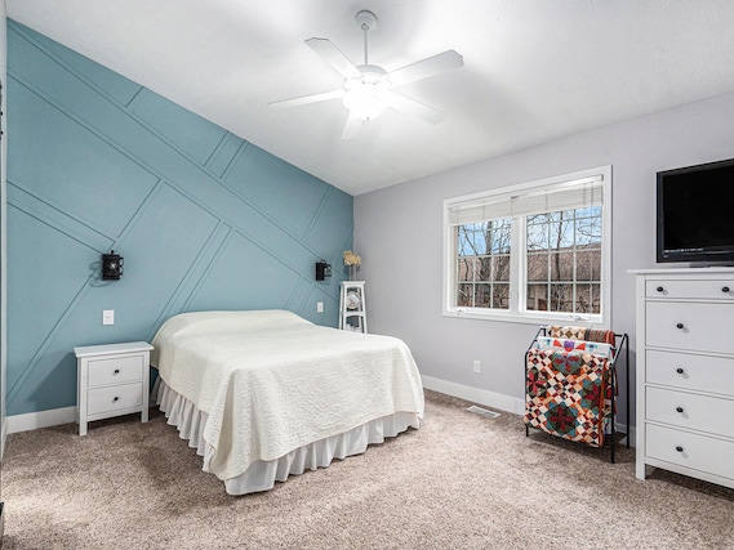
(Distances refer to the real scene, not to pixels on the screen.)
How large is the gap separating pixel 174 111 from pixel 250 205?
1.09 meters

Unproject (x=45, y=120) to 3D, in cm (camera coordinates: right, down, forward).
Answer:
(-248, -119, 317)

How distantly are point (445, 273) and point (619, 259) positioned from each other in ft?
5.11

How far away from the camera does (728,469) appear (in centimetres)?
210

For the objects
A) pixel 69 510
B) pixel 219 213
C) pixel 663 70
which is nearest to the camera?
pixel 69 510

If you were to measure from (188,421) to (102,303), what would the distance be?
1362 mm

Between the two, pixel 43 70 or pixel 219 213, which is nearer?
pixel 43 70

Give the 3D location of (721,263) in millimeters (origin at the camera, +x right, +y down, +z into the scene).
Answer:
(2037, -67, 2420)

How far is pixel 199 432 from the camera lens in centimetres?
271

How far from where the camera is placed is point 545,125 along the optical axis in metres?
3.14

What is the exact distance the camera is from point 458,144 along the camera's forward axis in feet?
11.9

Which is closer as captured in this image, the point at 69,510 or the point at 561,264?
the point at 69,510

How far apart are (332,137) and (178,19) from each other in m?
1.53

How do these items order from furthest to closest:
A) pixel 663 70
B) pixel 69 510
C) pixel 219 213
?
1. pixel 219 213
2. pixel 663 70
3. pixel 69 510

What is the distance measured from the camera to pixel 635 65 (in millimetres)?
2405

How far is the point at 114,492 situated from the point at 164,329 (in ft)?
5.28

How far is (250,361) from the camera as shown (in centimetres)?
243

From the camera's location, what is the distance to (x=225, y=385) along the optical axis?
225 cm

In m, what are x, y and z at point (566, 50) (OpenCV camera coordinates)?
(1.14, -1.28, 2.39)

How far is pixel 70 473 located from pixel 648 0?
396cm

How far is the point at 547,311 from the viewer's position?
3.51m

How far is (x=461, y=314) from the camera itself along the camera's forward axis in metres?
4.01

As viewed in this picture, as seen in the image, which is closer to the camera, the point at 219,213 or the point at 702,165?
the point at 702,165
